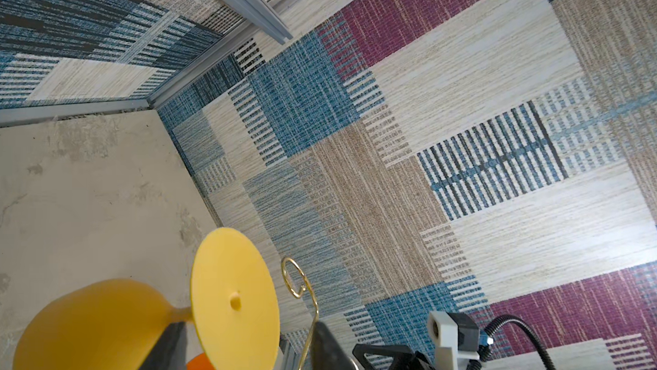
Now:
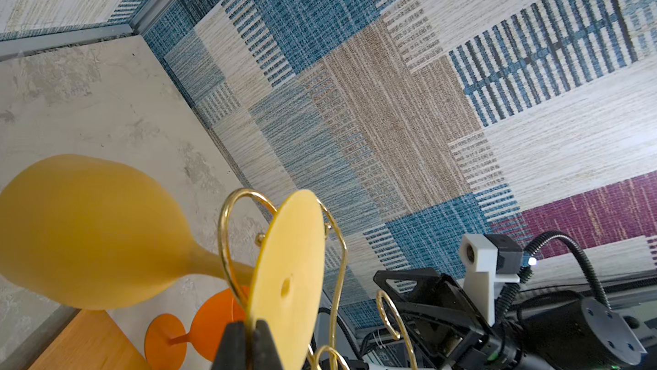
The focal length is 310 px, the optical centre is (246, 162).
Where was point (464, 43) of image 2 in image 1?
[429, 148]
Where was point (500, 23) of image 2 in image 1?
[456, 135]
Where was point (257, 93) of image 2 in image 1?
[252, 170]
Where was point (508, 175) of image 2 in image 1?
[474, 267]
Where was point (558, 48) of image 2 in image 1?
[504, 160]
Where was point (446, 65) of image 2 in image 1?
[415, 163]
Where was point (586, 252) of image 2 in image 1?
[551, 350]
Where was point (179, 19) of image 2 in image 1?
[190, 101]
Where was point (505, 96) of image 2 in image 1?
[465, 195]
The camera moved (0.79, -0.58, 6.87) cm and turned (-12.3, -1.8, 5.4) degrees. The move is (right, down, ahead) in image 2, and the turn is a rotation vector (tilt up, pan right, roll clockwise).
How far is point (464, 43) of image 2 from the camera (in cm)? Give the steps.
Match in image 1: (429, 148)
Lens distortion: small, but non-square pixels can throw off triangulation
Depth ≈ 55.4 cm
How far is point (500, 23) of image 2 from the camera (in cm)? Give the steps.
Match in image 1: (456, 135)
Lens distortion: small, but non-square pixels can throw off triangulation
Depth ≈ 52.7 cm
